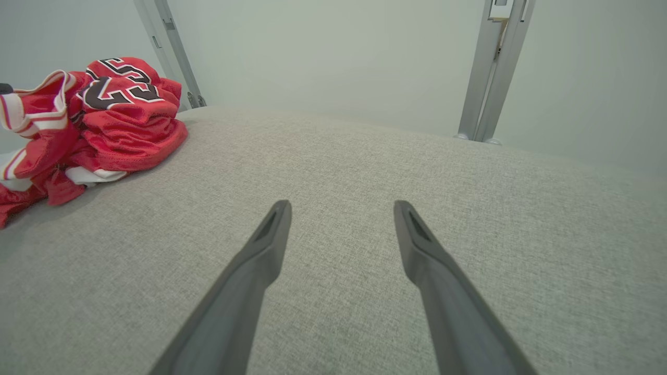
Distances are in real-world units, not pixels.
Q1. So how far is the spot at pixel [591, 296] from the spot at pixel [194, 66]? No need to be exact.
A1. 116 cm

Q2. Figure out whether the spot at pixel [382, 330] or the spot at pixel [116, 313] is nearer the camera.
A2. the spot at pixel [382, 330]

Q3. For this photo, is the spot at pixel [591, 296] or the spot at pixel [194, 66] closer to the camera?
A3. the spot at pixel [591, 296]

